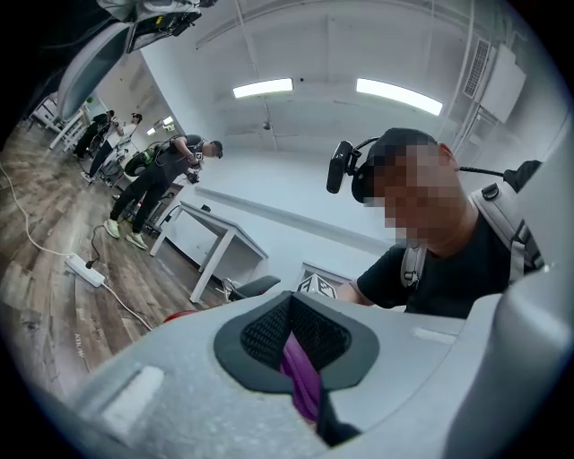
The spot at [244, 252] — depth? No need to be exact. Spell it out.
Two hundred three centimetres
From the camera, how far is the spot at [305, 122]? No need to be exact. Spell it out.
Two hundred thirty-three centimetres
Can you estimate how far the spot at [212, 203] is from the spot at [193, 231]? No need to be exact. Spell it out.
Seventy-two centimetres
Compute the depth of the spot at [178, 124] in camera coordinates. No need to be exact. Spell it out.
Two hundred six centimetres
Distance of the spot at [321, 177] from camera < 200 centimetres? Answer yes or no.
No
